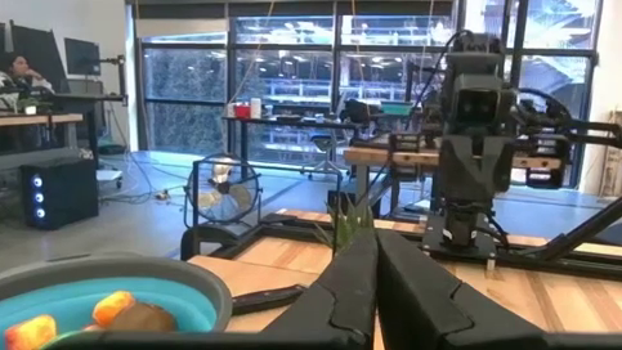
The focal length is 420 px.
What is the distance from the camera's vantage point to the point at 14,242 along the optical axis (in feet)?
9.665

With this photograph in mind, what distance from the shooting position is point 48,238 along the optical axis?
303.5 cm

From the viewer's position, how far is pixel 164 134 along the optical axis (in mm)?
5318

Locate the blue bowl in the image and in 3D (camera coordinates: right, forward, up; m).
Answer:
(174, 288), at (-0.113, 0.356, -0.095)

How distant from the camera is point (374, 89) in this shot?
4.399m

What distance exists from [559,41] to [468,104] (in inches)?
163.38

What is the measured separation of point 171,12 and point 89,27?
35.68 inches

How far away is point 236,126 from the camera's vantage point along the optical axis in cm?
480.4

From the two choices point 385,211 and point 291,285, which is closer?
point 291,285

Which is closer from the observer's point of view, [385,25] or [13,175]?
[13,175]

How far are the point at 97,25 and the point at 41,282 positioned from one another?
5194mm

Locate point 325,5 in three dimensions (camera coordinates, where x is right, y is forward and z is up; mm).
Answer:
(156, 4450, 1812)

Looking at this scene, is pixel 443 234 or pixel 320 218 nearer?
pixel 443 234

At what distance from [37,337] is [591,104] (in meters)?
4.412

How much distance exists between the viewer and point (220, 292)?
312 millimetres

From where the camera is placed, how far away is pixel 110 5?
488.9cm

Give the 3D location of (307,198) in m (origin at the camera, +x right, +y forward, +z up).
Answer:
(-0.029, 3.752, -0.213)

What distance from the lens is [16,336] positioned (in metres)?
0.300
